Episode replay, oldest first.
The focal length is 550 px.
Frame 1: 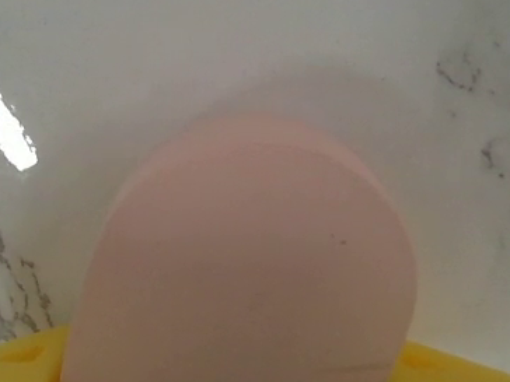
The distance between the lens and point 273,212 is 2.4 in.
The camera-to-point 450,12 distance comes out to 3.1 in.
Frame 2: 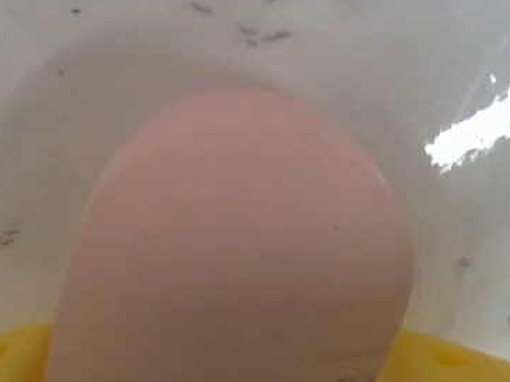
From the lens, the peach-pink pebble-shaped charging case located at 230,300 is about 2.6 in away.
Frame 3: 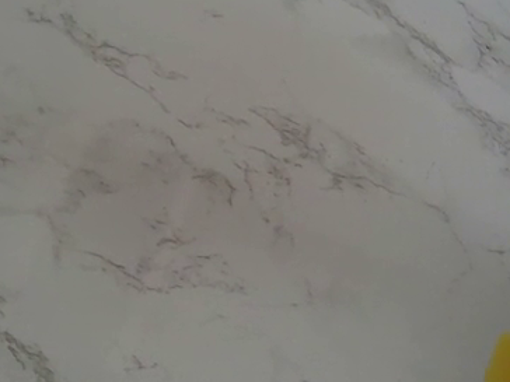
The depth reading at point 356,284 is 11.8 in.
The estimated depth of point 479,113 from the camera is 14.4 in.
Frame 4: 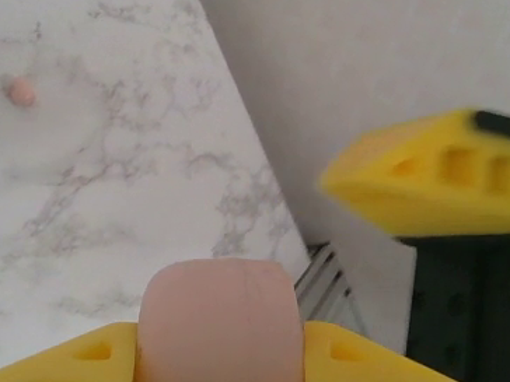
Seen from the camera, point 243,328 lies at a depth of 3.1 in.
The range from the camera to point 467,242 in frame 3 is 12.9 in.
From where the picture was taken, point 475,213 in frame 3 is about 13.2 in away.
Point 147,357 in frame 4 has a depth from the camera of 3.0 in.
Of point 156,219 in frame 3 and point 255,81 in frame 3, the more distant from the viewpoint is point 255,81 in frame 3.
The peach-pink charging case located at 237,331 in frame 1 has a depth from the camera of 2.6 in.
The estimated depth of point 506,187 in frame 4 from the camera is 5.5 in.
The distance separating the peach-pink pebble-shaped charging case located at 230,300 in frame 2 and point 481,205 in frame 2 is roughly 1.8 in.
